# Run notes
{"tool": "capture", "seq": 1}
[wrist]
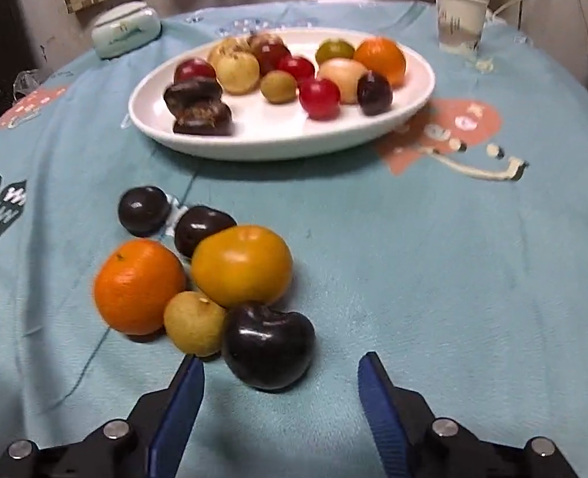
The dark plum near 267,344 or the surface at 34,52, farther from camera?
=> the surface at 34,52
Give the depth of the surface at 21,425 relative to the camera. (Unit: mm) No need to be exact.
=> 114 mm
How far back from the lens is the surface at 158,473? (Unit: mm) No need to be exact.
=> 61 mm
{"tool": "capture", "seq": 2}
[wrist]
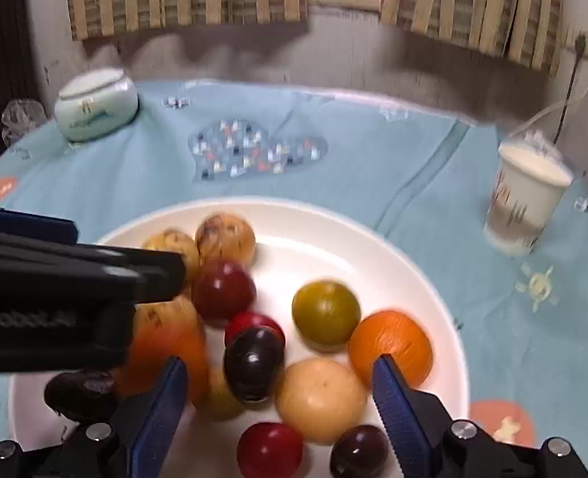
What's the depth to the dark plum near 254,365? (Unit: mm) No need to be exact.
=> 141 mm
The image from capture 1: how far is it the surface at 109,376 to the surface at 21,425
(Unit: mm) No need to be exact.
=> 60 mm
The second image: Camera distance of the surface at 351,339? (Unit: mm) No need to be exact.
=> 173 mm
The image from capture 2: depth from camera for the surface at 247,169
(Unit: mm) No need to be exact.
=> 365 mm
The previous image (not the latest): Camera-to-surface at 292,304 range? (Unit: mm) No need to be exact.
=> 153 mm
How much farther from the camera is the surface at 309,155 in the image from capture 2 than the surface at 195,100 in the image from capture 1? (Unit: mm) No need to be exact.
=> 143 mm
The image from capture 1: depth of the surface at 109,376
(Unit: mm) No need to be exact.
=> 135 mm
